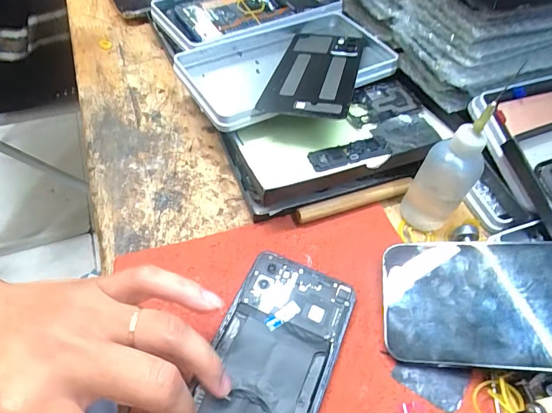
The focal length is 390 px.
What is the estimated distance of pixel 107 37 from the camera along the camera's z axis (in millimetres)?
412

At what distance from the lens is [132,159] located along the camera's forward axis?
327 mm

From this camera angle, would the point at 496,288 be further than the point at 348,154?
No

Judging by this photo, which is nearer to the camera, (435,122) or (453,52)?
(453,52)

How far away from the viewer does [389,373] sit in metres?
0.241

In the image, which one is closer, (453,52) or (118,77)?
(453,52)

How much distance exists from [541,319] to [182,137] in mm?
293

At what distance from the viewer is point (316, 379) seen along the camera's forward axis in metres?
0.228

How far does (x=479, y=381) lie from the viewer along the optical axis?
238 millimetres

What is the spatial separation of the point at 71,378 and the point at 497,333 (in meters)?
0.227

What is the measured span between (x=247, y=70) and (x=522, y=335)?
29.0 cm

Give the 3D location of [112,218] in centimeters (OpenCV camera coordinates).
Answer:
(-12.2, 0.9, 29.4)

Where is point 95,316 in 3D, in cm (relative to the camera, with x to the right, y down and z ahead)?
(-8.7, 5.3, 19.0)

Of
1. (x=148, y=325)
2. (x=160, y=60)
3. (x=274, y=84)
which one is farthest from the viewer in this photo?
(x=160, y=60)

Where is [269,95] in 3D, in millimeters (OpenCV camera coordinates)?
(-5, -87, 309)

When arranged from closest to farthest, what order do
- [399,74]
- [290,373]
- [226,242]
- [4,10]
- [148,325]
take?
[148,325] → [290,373] → [226,242] → [399,74] → [4,10]

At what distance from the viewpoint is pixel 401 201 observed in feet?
1.029

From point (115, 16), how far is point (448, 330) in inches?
17.28

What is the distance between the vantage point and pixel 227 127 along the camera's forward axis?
11.77 inches

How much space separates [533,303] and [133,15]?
1.451 feet

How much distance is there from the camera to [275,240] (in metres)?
0.287

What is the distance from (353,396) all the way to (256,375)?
0.059m

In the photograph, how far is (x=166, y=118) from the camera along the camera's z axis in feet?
1.167
